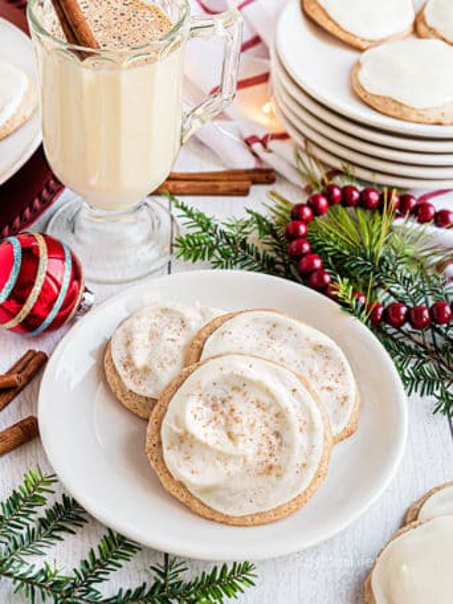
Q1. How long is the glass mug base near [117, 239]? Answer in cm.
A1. 6.9 centimetres

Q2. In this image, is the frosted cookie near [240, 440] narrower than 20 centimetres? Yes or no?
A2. Yes

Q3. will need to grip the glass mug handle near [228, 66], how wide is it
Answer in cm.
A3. 3.0 centimetres

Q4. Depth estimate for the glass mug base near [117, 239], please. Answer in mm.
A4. 781 millimetres

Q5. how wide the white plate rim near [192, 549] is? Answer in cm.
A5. 15.7 centimetres

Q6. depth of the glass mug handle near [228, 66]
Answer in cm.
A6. 73.6 centimetres

